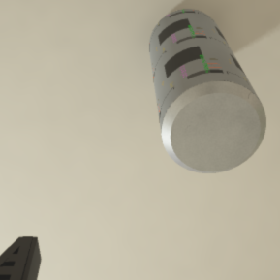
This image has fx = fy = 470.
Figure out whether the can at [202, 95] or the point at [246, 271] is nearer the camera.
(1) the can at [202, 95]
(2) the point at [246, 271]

(1) the can at [202, 95]

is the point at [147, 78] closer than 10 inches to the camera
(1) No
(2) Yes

(1) No

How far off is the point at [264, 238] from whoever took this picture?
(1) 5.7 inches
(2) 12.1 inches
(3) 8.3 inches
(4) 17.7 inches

(4) 17.7 inches

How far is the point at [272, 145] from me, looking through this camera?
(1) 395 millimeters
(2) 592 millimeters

(1) 395 millimeters

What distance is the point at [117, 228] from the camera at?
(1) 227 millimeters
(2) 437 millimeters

(2) 437 millimeters

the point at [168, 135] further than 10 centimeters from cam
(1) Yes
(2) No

(1) Yes

